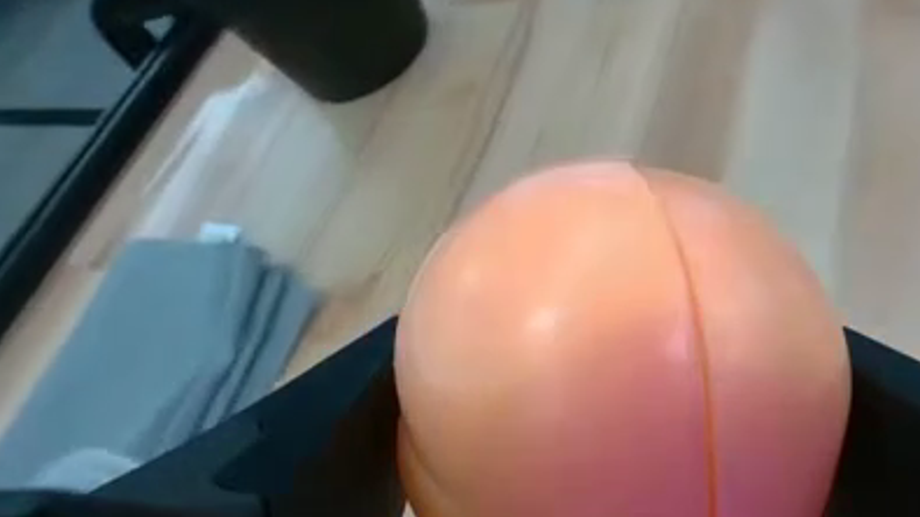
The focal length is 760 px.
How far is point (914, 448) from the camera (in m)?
0.073
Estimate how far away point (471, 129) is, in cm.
36.9
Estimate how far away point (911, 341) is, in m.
0.234
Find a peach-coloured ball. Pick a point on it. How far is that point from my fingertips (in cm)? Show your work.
Where the fingertips would meet: at (594, 346), depth ≈ 11.0 cm
Peach-coloured ball: at (623, 357), depth ≈ 7.3 cm
Forward = object depth - fingertip depth = 7.3 - 11.0 = -3.7 cm
Right of the fingertips ≈ -0.1 cm
Down from the fingertips ≈ -0.5 cm
Total distance = √(forward² + right² + down²) = √((-3.7)² + (-0.1)² + (-0.5)²) = 3.7 cm
